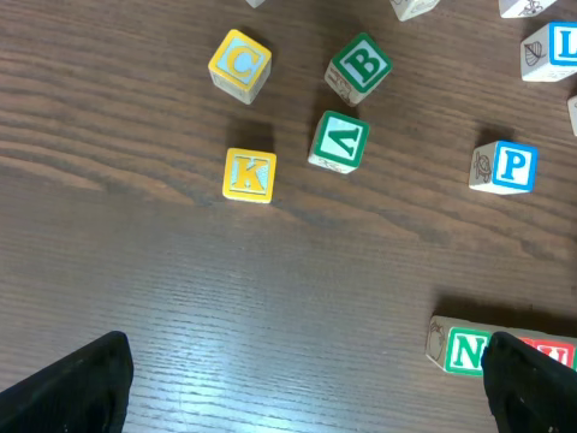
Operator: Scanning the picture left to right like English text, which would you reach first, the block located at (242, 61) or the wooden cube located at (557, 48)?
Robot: The block
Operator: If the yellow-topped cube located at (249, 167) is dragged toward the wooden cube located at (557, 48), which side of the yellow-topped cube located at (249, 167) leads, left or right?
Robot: Right
